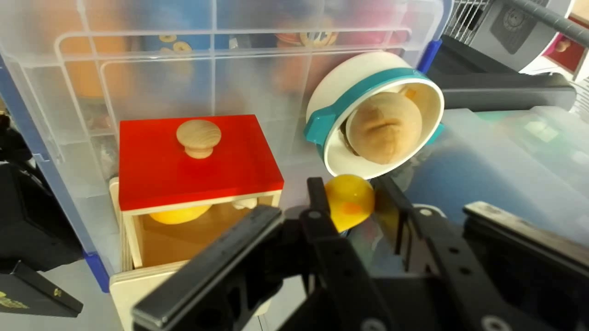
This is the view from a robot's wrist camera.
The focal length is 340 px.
- distance from camera to the point at (x=390, y=123): 24.5 centimetres
- the point at (x=453, y=228) depth from viewpoint: 12.4 centimetres
- the point at (x=301, y=236) depth from viewpoint: 12.0 centimetres
- the point at (x=500, y=169) camera depth: 42.0 centimetres
- camera range to the point at (x=497, y=38): 80.3 centimetres
- larger camera distance the point at (x=566, y=185) or the point at (x=216, y=90): the point at (x=566, y=185)
